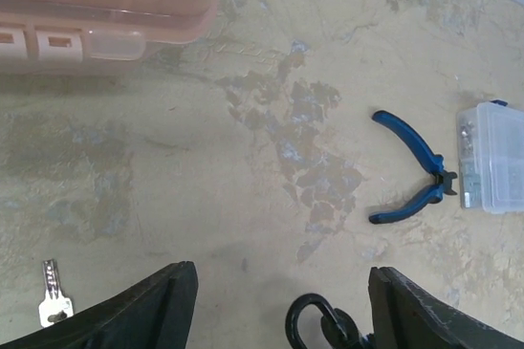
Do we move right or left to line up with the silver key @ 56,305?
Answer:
Left.
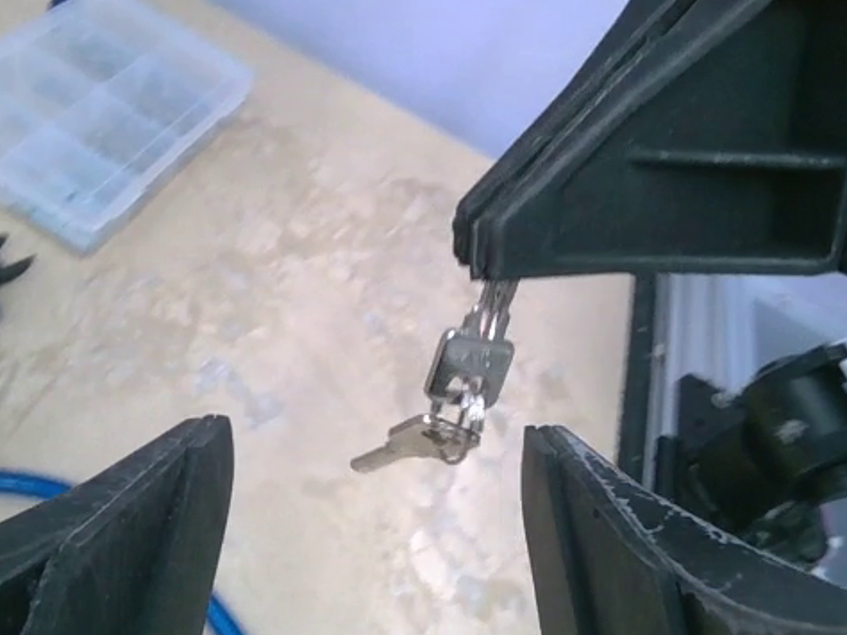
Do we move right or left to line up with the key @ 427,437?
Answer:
Right.
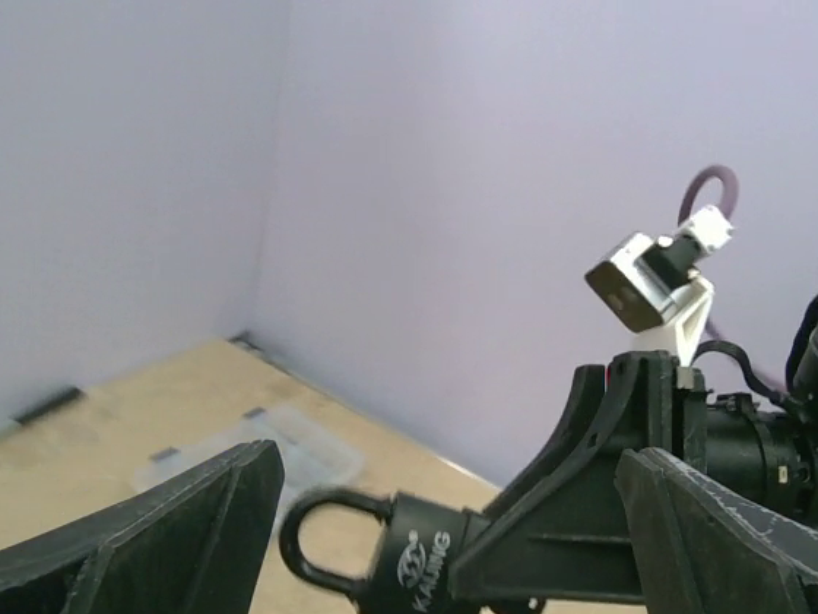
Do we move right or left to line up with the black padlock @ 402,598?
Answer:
Left.
